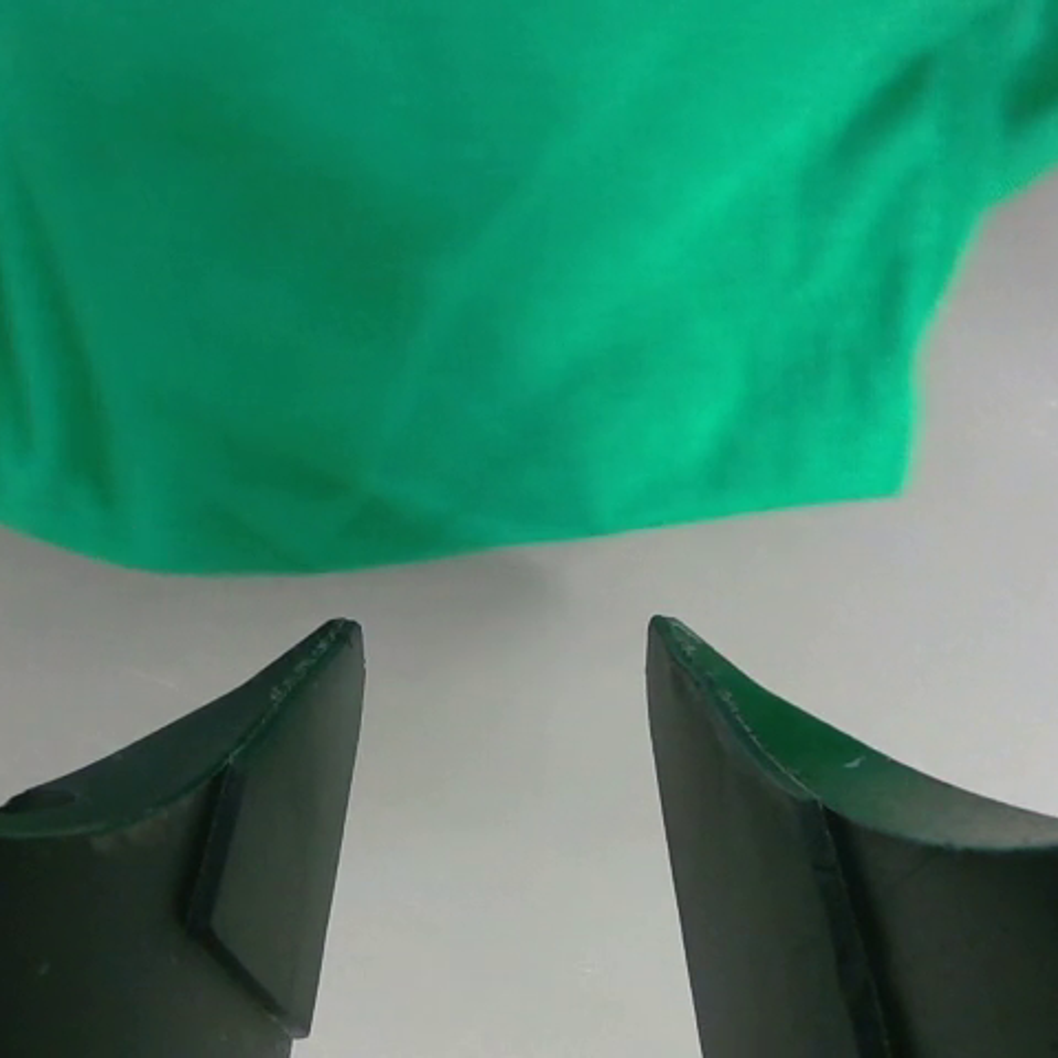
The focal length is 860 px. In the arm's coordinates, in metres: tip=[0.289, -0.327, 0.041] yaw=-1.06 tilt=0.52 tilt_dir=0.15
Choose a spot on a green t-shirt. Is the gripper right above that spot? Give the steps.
Green t-shirt: at (400, 265)
Going straight down, the gripper lands at: (480, 586)
Error right in the image ≈ -0.014 m
Error up in the image ≈ 0.062 m
Image right, in the arm's axes = (cos(yaw), sin(yaw)) = (cos(-1.06), sin(-1.06)) = (0.489, -0.872)
Image up, in the arm's axes = (-sin(yaw), cos(yaw)) = (0.872, 0.489)
Move = error right × image right + error up × image up = -0.014 × (0.489, -0.872) + 0.062 × (0.872, 0.489) = (0.047, 0.043) m
Target = tip + move = (0.289, -0.327) + (0.047, 0.043) = (0.336, -0.284) m
Length of the move = √(0.047² + 0.043²) = 0.064 m
Lined up (within 0.02 m)? 0.064 ≥ 0.02, so no
